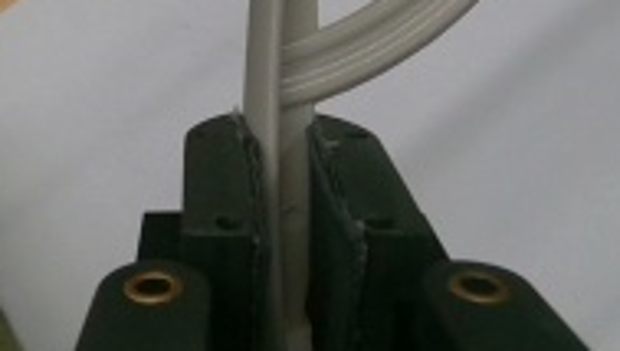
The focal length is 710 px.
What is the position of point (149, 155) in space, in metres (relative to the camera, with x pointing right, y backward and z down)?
(-0.083, -0.360, -0.010)

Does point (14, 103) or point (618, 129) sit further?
point (14, 103)

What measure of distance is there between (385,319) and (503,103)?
0.294 meters

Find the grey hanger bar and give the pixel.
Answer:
(287, 172)

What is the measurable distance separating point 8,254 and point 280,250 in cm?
29.3

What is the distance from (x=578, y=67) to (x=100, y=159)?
0.242m

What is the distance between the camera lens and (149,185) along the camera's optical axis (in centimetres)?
35.2

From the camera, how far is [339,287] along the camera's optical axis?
8.1cm

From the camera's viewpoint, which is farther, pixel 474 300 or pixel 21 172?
pixel 21 172

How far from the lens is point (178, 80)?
37.9 centimetres

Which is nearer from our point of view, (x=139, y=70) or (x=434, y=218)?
(x=434, y=218)

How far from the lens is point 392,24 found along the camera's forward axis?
9.3 centimetres

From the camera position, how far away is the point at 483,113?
1.164 feet

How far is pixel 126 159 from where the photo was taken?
360mm

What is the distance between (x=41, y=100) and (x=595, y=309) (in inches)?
11.41

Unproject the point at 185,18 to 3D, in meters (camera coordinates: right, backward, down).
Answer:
(-0.072, -0.397, -0.090)

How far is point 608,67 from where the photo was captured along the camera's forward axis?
0.361 meters

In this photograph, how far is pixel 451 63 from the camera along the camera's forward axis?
1.210ft
